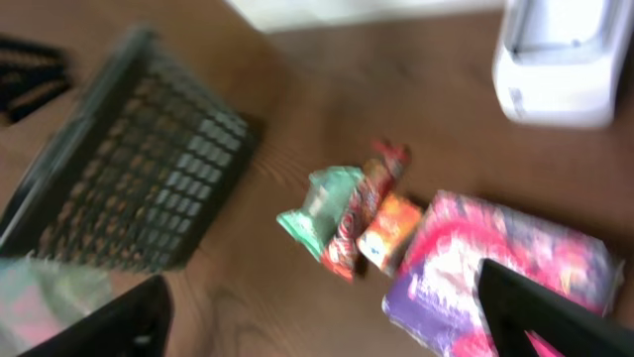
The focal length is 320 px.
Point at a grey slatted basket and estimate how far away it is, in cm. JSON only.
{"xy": [122, 193], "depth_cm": 50.2}
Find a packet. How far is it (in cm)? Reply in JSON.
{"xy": [309, 222], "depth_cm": 41.0}
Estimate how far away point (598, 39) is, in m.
0.250
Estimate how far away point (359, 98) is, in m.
0.519
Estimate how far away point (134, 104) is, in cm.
47.6
